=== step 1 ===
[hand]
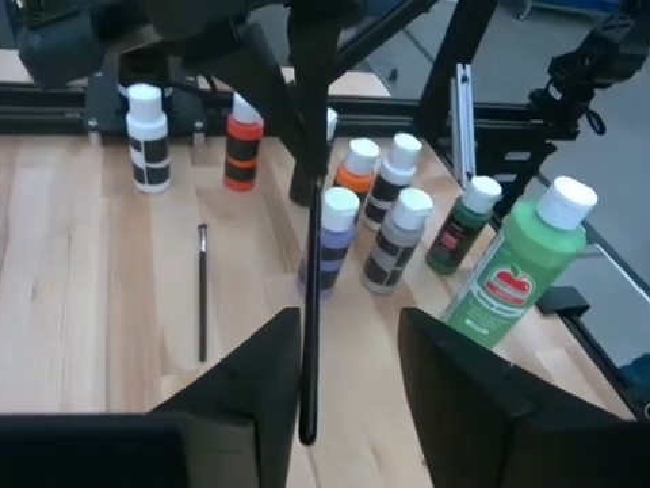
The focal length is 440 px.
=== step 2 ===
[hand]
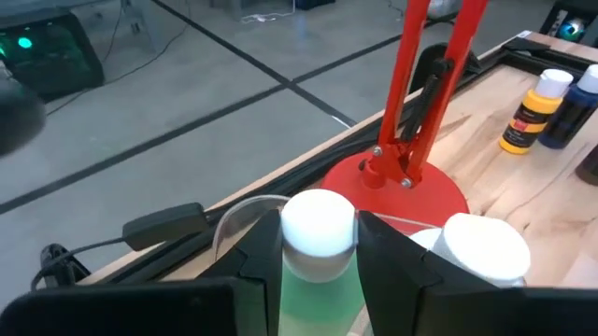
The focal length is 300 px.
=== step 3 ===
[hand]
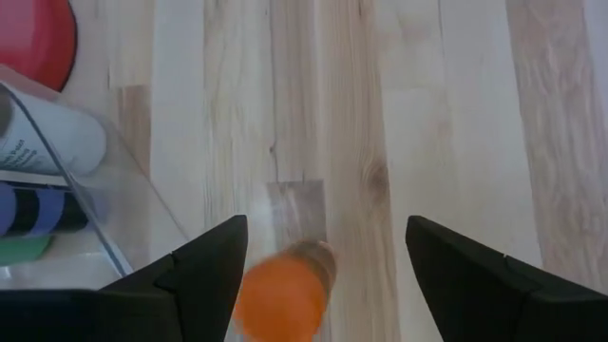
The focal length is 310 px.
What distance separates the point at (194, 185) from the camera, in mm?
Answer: It's 227 mm away.
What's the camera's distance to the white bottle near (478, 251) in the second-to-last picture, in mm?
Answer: The camera is 96 mm from the white bottle near (478, 251) in the second-to-last picture.
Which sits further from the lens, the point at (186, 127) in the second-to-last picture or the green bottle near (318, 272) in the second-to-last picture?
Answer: Looks like the point at (186, 127) in the second-to-last picture.
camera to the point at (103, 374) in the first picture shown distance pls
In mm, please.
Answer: It's about 294 mm away.
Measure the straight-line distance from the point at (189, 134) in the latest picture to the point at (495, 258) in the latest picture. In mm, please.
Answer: I'd say 213 mm.
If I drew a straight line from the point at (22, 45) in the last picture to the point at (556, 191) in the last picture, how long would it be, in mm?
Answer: 391 mm or so.
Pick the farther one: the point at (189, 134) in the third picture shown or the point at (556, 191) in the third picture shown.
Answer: That would be the point at (189, 134) in the third picture shown.
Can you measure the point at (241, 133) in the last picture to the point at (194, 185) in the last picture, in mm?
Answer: 52 mm or so.
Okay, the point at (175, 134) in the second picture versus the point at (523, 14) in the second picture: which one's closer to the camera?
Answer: That's the point at (175, 134) in the second picture.
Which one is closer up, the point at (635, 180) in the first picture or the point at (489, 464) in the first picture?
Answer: Should be the point at (489, 464) in the first picture.
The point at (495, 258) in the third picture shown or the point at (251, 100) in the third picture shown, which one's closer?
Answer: the point at (495, 258) in the third picture shown
